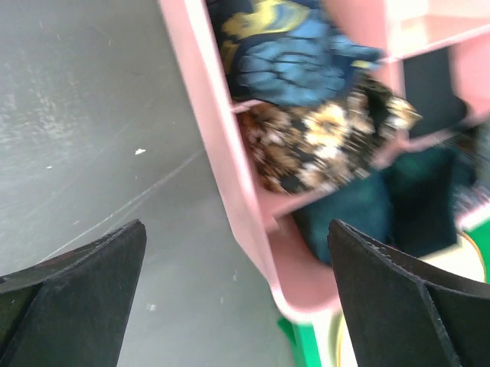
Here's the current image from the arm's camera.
[request] How much space is there between your fingertips and the fabric near x=286, y=56? Tell me briefly.
[reply] Estimated at 83 mm.
